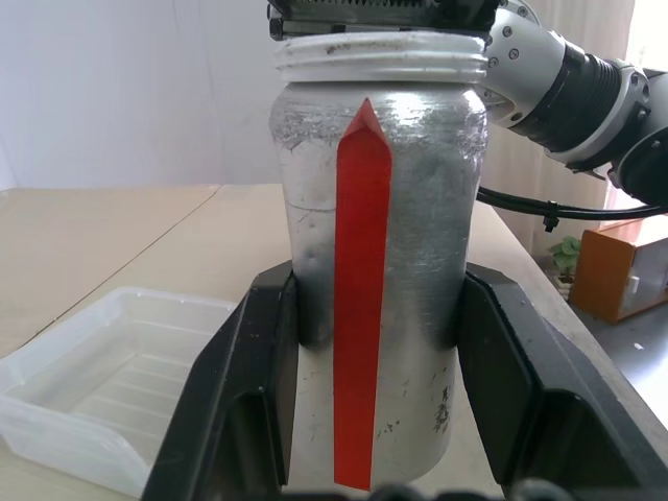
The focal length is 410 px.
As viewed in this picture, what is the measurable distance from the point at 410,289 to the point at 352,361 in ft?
0.07

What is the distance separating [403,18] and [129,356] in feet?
0.86

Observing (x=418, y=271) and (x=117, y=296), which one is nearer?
(x=418, y=271)

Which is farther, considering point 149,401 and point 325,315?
point 149,401

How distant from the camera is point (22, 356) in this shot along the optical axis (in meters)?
0.21

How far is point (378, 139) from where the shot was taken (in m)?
0.07

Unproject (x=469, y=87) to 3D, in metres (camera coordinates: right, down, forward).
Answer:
(0.025, -0.030, 0.074)

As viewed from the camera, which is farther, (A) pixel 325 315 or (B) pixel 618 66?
(B) pixel 618 66

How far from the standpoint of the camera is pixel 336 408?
0.09m

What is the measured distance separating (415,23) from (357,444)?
0.285 feet

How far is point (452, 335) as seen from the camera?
0.09 m

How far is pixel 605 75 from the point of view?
0.746 ft

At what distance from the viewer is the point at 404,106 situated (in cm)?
6.8

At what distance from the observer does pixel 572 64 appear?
22.3cm

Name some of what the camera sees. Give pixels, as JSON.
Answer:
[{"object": "clear shallow box", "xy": [116, 386]}, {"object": "orange-brown crate", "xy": [626, 270]}]

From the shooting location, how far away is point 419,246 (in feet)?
0.24

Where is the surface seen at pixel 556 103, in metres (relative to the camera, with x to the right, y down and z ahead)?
(0.127, -0.084, 0.230)
